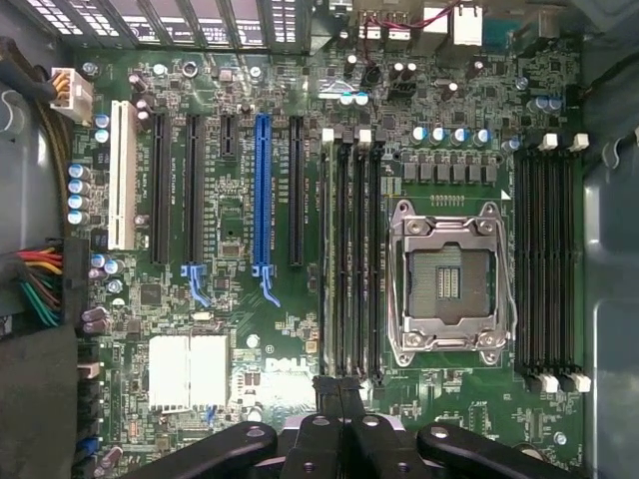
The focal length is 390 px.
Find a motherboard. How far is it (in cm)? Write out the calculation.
Pixel: (287, 215)
Edge pixels: (92, 263), (579, 253)
Size in pixels = sqrt((579 - 92)**2 + (263 - 253)**2) = 487 px
True size ~ 30.2 cm
Distance from the camera = focal length * true size / size in pixels = 390 * 30.2 / 487 = 24.2 cm
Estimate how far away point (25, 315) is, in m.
0.20
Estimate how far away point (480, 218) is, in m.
0.25
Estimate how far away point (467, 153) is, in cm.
25.1
